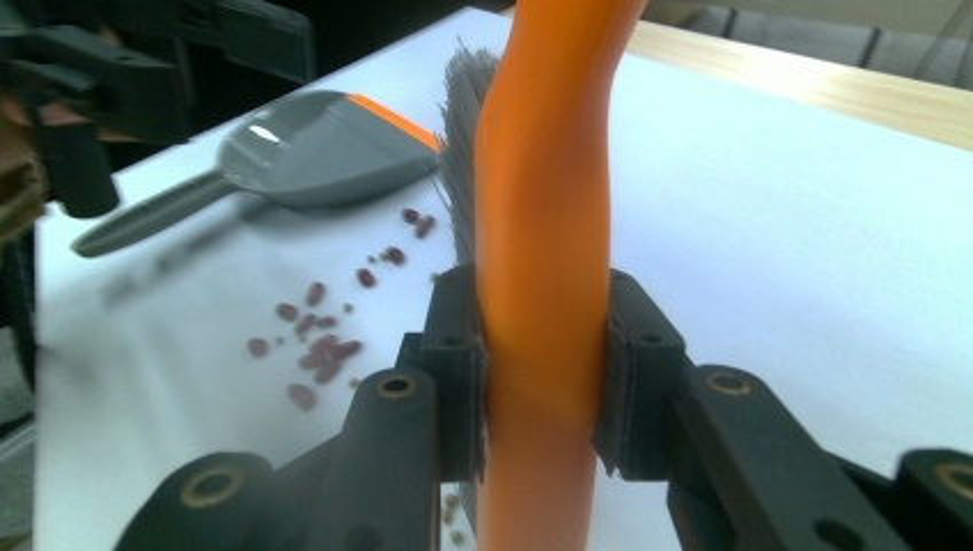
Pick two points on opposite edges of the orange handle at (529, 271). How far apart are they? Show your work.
Physical size ≈ 2.2 cm
Edge pixels: (479, 266), (607, 280)
Size in the image = √((607 - 479)² + (280 - 266)²) = 129 px
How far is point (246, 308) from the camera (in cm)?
30.7
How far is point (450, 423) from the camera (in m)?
0.077
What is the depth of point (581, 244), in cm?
7.9
